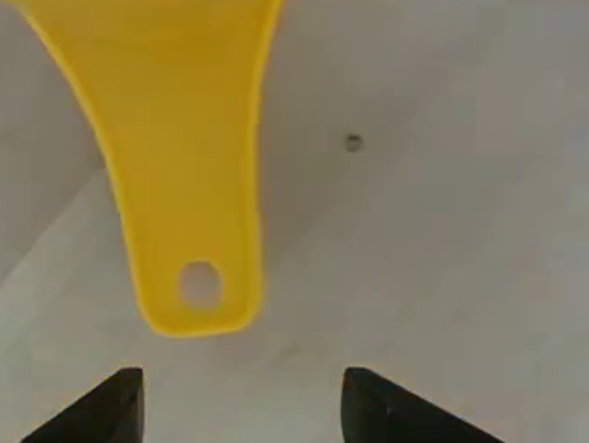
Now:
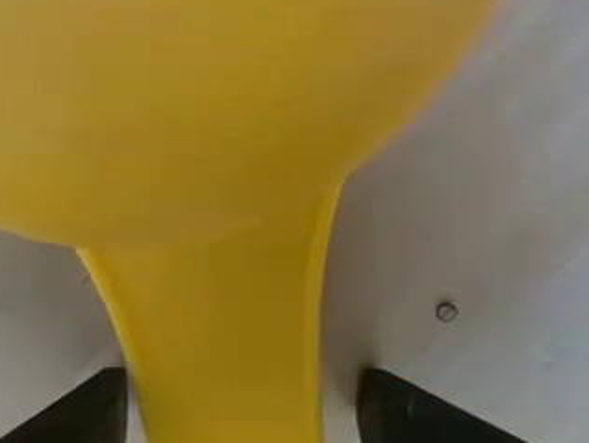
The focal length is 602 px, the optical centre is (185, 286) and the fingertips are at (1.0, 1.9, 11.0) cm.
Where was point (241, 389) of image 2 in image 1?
[193, 196]
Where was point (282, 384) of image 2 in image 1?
[227, 190]
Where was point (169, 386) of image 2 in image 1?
[139, 187]
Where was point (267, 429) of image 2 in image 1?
[214, 228]
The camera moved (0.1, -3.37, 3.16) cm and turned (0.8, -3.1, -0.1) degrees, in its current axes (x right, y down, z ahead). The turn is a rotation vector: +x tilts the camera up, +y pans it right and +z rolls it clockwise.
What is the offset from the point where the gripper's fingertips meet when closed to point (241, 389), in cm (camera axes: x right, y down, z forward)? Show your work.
In image 1: (193, 196)
Lens distortion: small
Corrected for the turn = (193, 196) rotated by (-0.8, 3.1, 0.1) degrees = (226, 204)
Disparity in y = 204 - 389 = -185 px
Pixels from centre = 204 - 286 = -82 px
Depth = (focal length · move down - pixels from centre · move ahead) / disparity = (602 · (-3.37) - (-82) · 3.16) / (-185) = (-2028.74 - (-259.12)) / (-185) = -1769.62 / (-185) = 9.6 cm
Right of the camera = (x - centre x) · depth / focal length = (241 - 185) · 9.6 / 602 = 0.9 cm
Down from the camera = (y - centre y) · depth / focal length = (389 - 286) · 9.6 / 602 = 1.6 cm
From the fingertips = (right, down, depth) - fingertips = (0.9, 1.6, 9.6) - (1.0, 1.9, 11.0) = (-0.1, -0.3, -1.4) cm
Between the fingers? yes
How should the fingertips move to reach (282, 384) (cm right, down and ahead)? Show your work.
In image 1: (227, 190)
Lens distortion: small
Corrected for the turn = (227, 190) rotated by (-0.8, 3.1, 0.1) degrees = (260, 198)
Disparity in y = 198 - 384 = -186 px
Pixels from centre = 198 - 286 = -88 px
Depth = (focal length · move down - pixels from centre · move ahead) / disparity = (602 · (-3.37) - (-88) · 3.16) / (-186) = (-2028.74 - (-278.08)) / (-186) = -1750.66 / (-186) = 9.4 cm
Right of the camera = (x - centre x) · depth / focal length = (282 - 185) · 9.4 / 602 = 1.5 cm
Down from the camera = (y - centre y) · depth / focal length = (384 - 286) · 9.4 / 602 = 1.5 cm
From the fingertips = (right, down, depth) - fingertips = (1.5, 1.5, 9.4) - (1.0, 1.9, 11.0) = (0.5, -0.4, -1.6) cm
Between the fingers? yes
